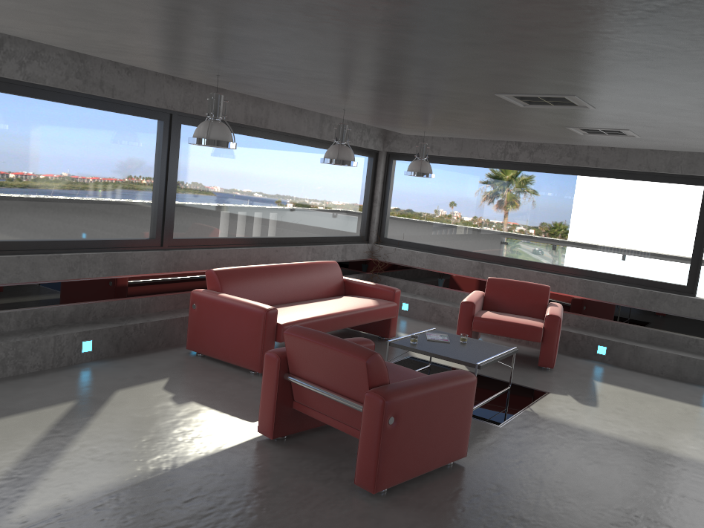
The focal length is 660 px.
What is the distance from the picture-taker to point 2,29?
166 inches

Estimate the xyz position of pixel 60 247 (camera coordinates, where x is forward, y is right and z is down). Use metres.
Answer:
(6.17, -2.73, -0.15)

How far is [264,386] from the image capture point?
15.5 ft

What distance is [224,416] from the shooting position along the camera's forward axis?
16.9 ft

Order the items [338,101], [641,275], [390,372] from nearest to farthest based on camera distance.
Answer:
[390,372]
[338,101]
[641,275]

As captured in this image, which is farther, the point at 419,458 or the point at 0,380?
the point at 0,380

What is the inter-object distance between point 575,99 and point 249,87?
2772mm

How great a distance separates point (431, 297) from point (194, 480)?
6.51 m

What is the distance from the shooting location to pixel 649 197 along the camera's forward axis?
8.55m

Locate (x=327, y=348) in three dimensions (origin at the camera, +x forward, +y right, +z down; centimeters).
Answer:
(429, -16, 55)

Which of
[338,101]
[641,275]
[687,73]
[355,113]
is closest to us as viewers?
[687,73]

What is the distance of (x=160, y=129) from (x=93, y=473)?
4045 millimetres

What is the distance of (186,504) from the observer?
12.3ft

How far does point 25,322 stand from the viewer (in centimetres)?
589

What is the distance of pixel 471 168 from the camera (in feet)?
32.4

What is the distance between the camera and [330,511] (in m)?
3.85

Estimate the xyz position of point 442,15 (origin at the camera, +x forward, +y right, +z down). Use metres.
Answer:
(2.74, 0.38, -1.03)

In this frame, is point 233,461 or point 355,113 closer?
point 233,461

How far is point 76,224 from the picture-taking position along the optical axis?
6337 mm

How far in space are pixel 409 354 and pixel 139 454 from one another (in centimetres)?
398

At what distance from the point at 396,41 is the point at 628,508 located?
3309mm

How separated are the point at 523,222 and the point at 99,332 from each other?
19.6 feet

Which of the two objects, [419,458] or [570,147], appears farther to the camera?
[570,147]
